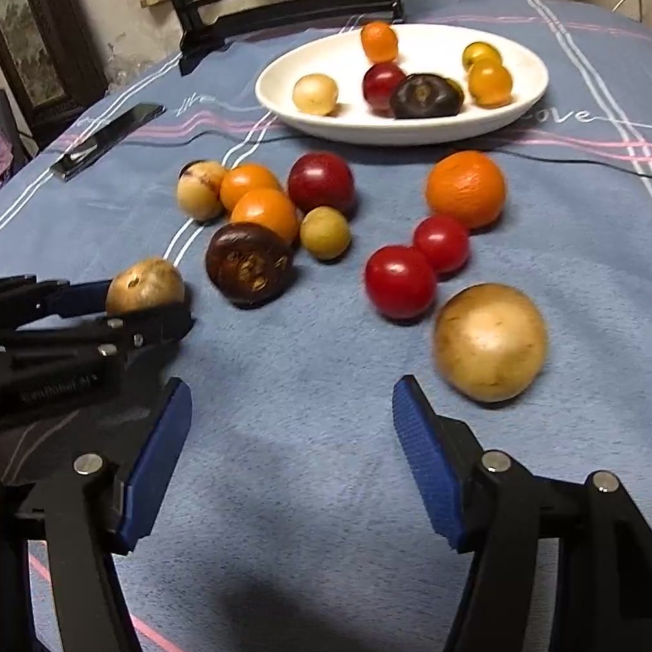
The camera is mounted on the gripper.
**Question:** From the viewpoint of someone looking back toward the camera, is the red fruit at (398, 273) right of the dark brown wrinkled fruit at (247, 259)?
**Answer:** no

**Question:** Sweeping across the image from its left edge, which of the dark brown wrinkled fruit at (247, 259) or the red fruit at (398, 273) would the gripper draw level with first?
**Answer:** the dark brown wrinkled fruit

